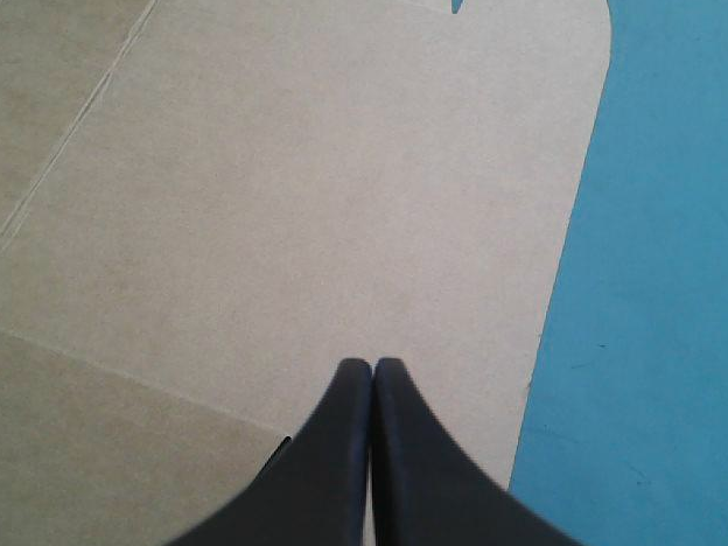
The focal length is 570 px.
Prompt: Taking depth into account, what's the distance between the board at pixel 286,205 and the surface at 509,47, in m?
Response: 0.176 meters

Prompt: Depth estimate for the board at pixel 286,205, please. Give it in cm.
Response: 31.6 centimeters

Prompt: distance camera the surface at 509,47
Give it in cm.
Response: 35.9 centimeters

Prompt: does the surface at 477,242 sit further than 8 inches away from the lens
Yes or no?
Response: Yes

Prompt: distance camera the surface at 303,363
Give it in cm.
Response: 28.4 centimeters

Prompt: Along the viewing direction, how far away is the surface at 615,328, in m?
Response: 0.293 meters

